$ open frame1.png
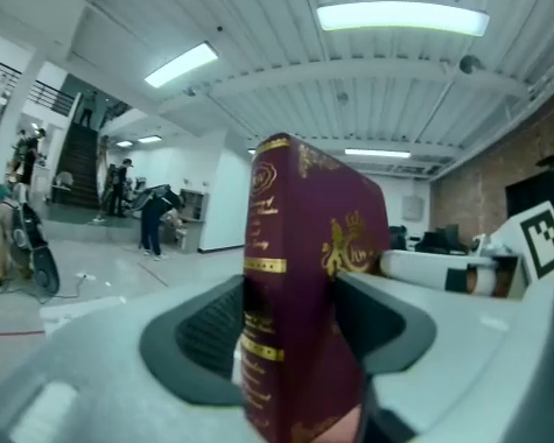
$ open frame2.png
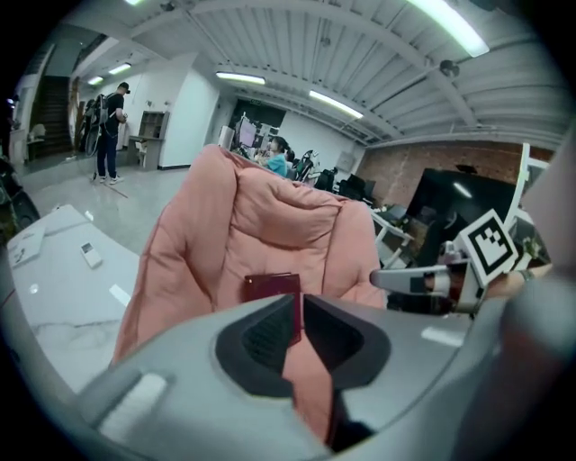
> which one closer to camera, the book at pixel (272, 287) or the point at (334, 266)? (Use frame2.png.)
The book at pixel (272, 287)
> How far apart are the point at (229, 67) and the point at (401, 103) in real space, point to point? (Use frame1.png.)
2.43 meters
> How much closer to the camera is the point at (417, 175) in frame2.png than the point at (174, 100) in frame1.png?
0.58 meters
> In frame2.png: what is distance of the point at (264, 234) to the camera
0.41 meters
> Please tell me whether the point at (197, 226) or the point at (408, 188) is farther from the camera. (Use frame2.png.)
The point at (408, 188)
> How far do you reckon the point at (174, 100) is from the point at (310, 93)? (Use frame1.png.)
2.48 meters
